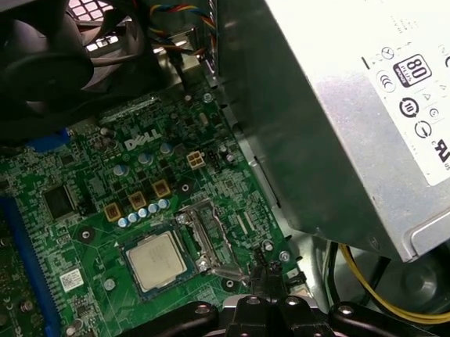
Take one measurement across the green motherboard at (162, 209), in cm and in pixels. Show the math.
Real size ≈ 16.0 cm
Edges: (37, 261), (252, 172)
Size in the image = √((252 - 37)² + (261 - 172)²) = 233 px
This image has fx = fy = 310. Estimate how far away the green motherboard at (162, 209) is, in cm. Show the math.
Distance = focal length · real size / size in the image = 310 · 16.0 / 233 = 21.3 cm
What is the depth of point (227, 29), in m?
0.159
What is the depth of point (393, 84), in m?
0.101
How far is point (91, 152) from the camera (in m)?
0.225
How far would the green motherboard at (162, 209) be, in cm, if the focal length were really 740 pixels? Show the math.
Distance = focal length · real size / size in the image = 740 · 16.0 / 233 = 50.8 cm
